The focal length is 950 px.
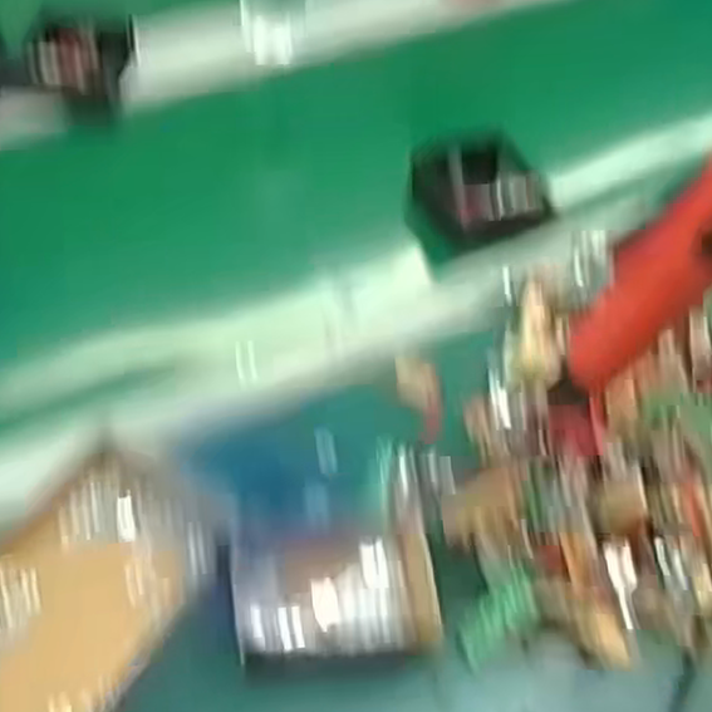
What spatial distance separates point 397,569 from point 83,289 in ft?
1.74

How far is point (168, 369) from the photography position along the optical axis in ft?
3.36

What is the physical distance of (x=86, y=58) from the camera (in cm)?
80.3

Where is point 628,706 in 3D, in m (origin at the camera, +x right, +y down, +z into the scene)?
(0.141, 0.181, 0.502)

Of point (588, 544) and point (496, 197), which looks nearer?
point (588, 544)

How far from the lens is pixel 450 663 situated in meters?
0.52

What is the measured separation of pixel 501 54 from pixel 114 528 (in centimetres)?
67.4

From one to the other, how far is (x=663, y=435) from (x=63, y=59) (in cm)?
57.4

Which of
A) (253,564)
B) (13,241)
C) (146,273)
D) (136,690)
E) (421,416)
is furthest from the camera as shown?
(146,273)

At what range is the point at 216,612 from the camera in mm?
513

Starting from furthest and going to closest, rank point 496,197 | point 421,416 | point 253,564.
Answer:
point 496,197
point 421,416
point 253,564

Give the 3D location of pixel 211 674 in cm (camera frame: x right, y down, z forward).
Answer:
(-7.5, 16.5, 49.9)

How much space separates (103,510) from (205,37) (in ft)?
2.60

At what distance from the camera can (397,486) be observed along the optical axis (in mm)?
573

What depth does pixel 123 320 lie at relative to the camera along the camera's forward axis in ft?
3.23

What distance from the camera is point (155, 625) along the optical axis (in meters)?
0.51

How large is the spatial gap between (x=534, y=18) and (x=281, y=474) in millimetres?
619

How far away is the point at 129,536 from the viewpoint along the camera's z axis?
1.793 feet

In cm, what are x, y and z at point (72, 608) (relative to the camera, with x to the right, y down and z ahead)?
(-15.4, 13.7, 51.8)

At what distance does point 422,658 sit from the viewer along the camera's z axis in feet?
1.72

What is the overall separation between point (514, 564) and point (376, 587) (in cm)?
7.8

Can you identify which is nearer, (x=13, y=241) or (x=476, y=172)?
(x=476, y=172)
